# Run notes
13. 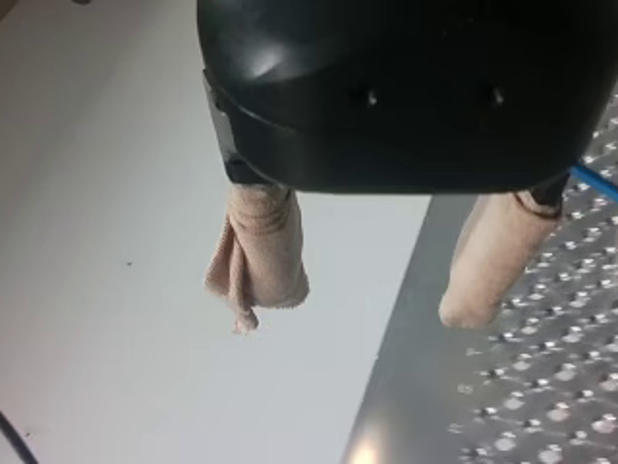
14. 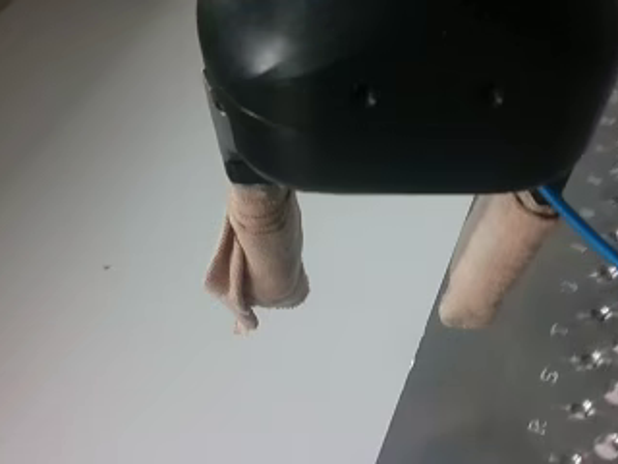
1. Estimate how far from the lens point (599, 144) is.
~270 millimeters
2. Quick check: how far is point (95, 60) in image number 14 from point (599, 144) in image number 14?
~1853 millimeters
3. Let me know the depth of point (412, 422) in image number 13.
~281 millimeters
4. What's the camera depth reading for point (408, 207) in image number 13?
~1063 millimeters
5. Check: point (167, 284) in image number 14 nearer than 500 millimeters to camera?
no
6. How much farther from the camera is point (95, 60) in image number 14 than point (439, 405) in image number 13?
1594 millimeters
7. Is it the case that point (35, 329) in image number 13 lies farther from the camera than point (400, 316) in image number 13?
yes
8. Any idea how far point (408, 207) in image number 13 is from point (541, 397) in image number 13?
~808 millimeters
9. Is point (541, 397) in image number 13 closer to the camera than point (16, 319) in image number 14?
yes
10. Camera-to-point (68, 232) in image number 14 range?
~1381 millimeters
